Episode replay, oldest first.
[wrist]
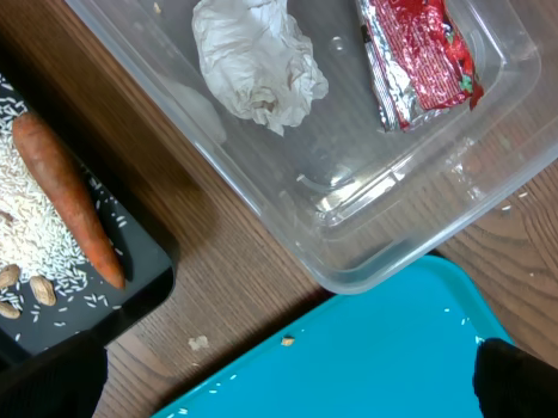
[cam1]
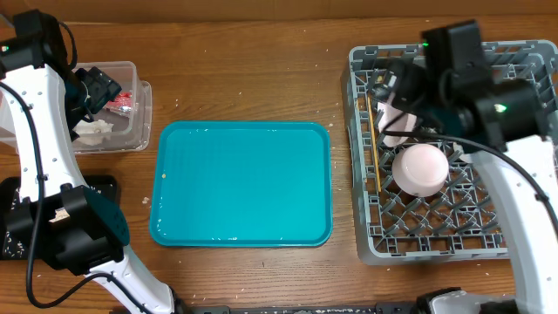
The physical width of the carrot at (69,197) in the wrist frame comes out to 22 mm.
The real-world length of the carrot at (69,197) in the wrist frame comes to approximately 116 mm.
